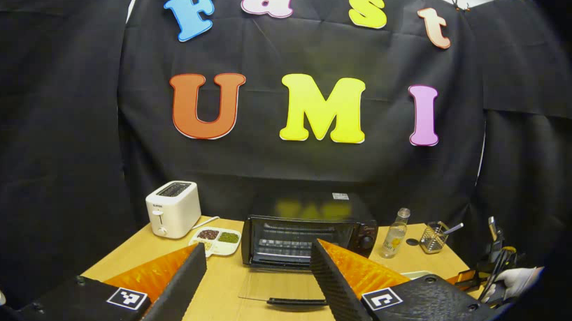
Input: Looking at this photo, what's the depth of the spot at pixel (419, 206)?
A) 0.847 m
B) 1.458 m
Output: A)
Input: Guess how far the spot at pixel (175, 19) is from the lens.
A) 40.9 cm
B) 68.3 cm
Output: B)
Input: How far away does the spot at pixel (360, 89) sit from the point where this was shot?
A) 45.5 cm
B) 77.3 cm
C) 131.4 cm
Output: B)
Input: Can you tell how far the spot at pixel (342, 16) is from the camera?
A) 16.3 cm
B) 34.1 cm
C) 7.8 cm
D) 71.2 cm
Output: D)
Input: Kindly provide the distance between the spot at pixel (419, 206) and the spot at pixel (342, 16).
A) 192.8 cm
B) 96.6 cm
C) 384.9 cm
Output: B)
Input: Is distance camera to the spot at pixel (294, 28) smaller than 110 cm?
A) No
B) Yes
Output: B)
